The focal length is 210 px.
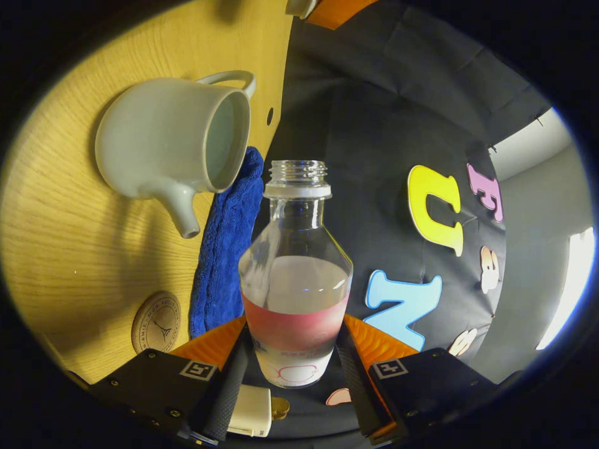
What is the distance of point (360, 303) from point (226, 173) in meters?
0.489

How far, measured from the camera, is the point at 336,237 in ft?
1.668

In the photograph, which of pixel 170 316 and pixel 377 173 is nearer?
pixel 170 316

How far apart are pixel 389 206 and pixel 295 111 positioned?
500mm

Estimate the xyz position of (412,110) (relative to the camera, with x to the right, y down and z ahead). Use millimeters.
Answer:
(578, -661, 730)

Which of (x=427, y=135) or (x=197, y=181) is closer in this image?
(x=197, y=181)

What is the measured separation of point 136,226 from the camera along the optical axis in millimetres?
104

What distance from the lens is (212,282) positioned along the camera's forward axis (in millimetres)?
230

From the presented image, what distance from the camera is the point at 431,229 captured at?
544mm

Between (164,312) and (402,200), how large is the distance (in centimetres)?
64.3

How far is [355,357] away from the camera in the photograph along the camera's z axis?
76 millimetres

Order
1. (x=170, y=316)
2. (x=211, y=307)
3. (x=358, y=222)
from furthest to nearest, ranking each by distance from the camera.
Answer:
(x=358, y=222) > (x=211, y=307) > (x=170, y=316)

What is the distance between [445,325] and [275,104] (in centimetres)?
101.5

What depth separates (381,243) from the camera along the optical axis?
0.515 m

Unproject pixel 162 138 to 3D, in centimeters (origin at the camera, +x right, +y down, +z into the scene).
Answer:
(-5.2, -3.8, 5.6)

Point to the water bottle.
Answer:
(296,275)

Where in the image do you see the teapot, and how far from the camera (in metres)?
(173, 140), 0.057 metres

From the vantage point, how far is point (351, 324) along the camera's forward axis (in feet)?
0.368

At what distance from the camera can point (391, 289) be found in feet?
1.579
